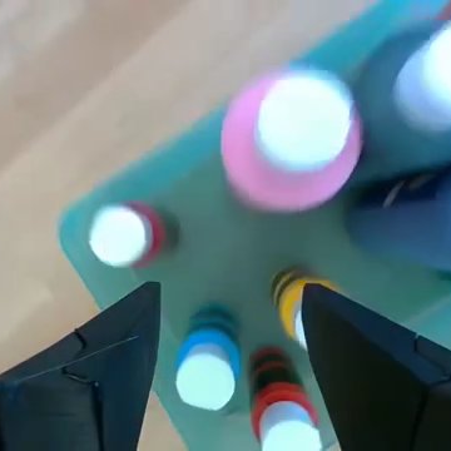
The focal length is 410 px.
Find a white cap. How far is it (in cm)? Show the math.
Pixel: (305, 118)
Endpoints: (304, 73), (304, 171)
Apparent size = 171 - 73 = 98 px
Physical size ≈ 2.8 cm
Distance from the camera = focal length × physical size / apparent size = 410 × 2.8 / 98 = 11.7 cm
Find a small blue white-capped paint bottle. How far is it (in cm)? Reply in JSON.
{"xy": [209, 357], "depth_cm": 18.5}
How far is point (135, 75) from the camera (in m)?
0.288
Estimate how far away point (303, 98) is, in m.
0.118
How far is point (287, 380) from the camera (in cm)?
23.1
